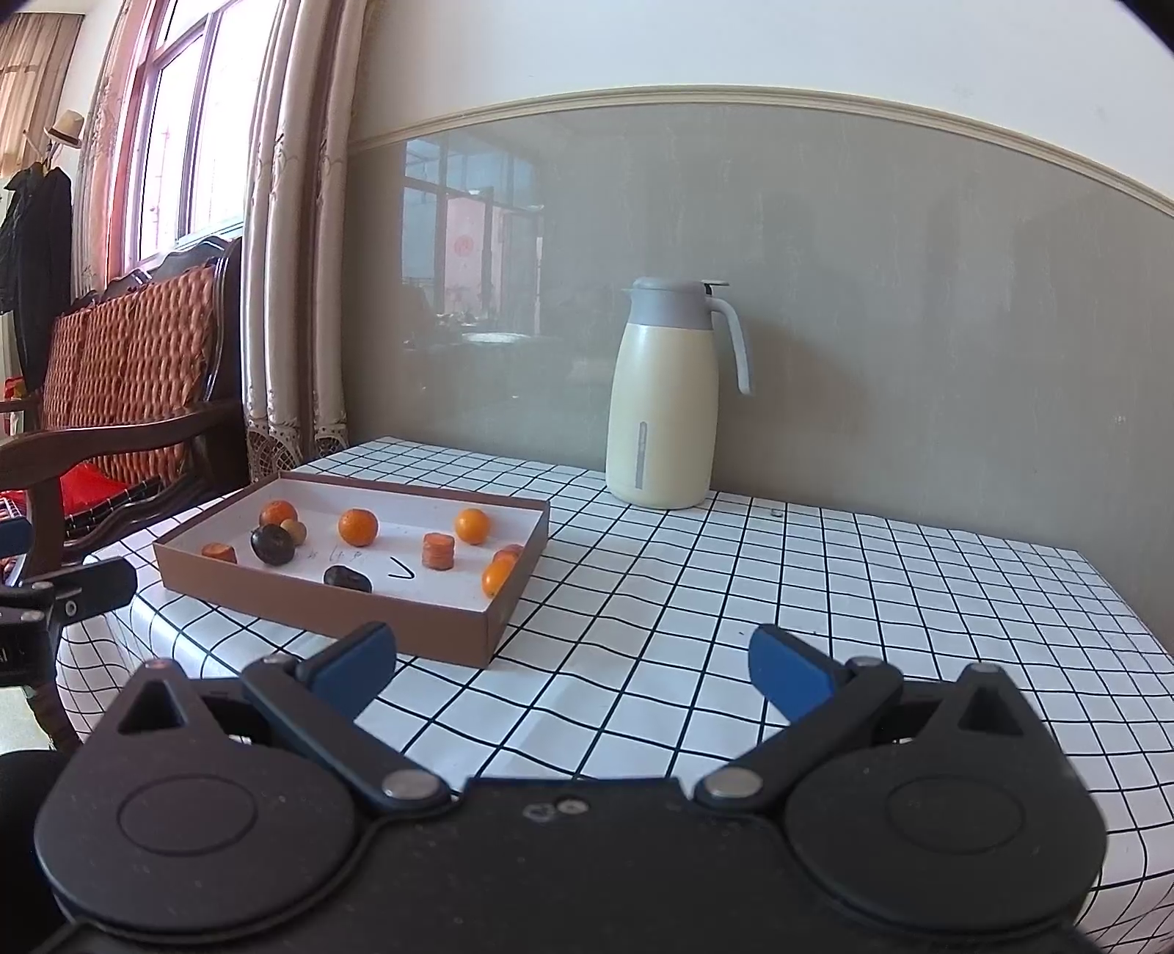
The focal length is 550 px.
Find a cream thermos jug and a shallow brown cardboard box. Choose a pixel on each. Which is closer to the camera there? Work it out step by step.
Cream thermos jug: pixel (668, 397), depth ≈ 60.3 cm
Shallow brown cardboard box: pixel (316, 605), depth ≈ 36.3 cm
Depths: 36.3 < 60.3
Closer: shallow brown cardboard box
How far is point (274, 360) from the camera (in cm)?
80.6
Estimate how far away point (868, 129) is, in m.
0.517
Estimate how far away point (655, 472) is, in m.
0.630
